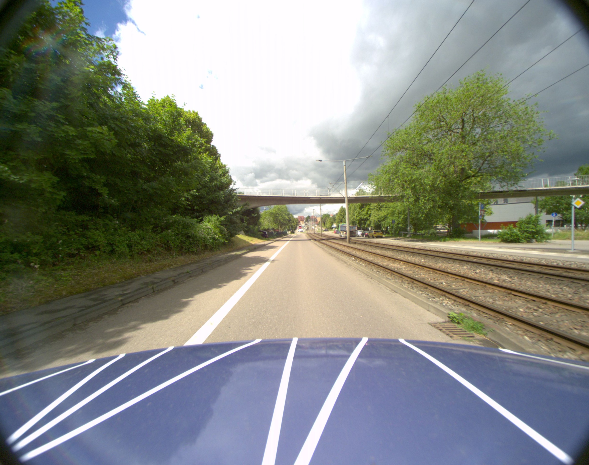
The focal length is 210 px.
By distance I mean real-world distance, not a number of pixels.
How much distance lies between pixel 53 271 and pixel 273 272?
6534 mm

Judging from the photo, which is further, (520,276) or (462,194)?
(462,194)

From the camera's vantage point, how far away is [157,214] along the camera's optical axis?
893cm

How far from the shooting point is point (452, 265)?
9160 millimetres

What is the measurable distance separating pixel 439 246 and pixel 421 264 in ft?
38.0

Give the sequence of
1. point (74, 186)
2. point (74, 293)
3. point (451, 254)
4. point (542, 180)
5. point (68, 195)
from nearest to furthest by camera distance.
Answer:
1. point (74, 293)
2. point (74, 186)
3. point (68, 195)
4. point (451, 254)
5. point (542, 180)

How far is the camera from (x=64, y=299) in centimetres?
503

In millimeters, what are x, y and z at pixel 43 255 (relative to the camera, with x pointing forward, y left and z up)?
(5617, 6837, -577)

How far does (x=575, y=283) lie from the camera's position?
205 inches

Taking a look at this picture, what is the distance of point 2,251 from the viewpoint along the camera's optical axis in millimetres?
4553

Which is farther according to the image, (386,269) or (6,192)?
(386,269)

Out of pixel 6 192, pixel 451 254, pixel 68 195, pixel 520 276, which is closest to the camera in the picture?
pixel 6 192

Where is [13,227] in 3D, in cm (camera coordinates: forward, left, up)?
(472, 643, 16)

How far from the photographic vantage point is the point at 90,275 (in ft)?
20.6

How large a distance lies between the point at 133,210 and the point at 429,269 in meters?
13.0

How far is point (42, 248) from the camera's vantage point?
5.49 m

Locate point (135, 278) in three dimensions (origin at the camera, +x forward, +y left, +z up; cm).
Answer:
(721, 559, -154)

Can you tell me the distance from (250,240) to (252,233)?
11.6m

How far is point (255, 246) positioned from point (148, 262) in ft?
46.3

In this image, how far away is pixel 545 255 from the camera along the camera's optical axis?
12.0 meters

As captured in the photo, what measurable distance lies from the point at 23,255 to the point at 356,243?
24.1 metres

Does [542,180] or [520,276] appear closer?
[520,276]

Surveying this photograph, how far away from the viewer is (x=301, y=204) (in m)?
37.4
